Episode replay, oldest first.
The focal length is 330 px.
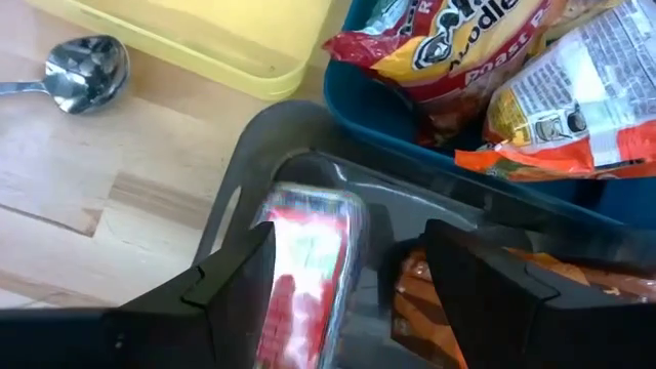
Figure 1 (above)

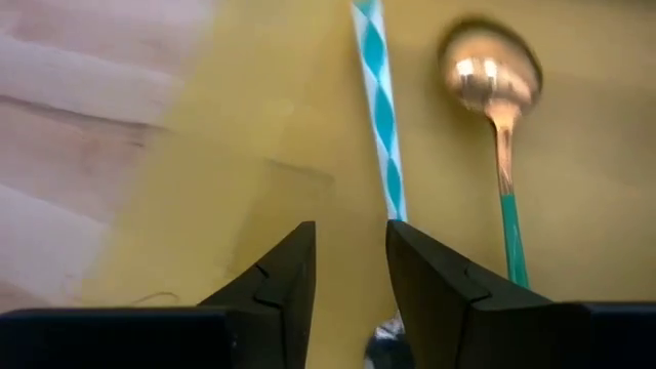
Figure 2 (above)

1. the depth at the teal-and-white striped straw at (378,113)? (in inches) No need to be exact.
6
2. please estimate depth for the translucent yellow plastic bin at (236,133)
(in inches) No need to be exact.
7
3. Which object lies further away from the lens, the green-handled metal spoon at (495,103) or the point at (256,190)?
point at (256,190)
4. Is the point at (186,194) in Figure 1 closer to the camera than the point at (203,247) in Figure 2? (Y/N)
N
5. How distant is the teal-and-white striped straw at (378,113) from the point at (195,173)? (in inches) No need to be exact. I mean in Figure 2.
4
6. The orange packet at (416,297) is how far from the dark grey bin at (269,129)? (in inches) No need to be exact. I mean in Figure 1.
5
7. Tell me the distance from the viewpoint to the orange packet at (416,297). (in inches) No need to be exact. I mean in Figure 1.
7
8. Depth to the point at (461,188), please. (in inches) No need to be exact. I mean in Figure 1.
8
